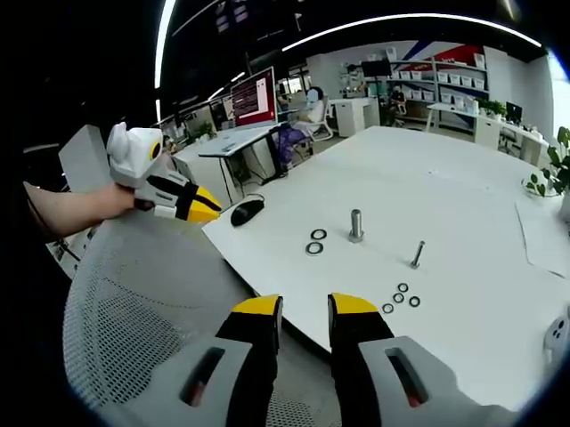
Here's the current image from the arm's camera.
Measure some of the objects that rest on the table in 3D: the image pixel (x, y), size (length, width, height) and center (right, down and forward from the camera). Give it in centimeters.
1. large metal bolt: [356, 234], [2.3, 1.7, 6.5], [13.4, 2.7, 34.0] cm

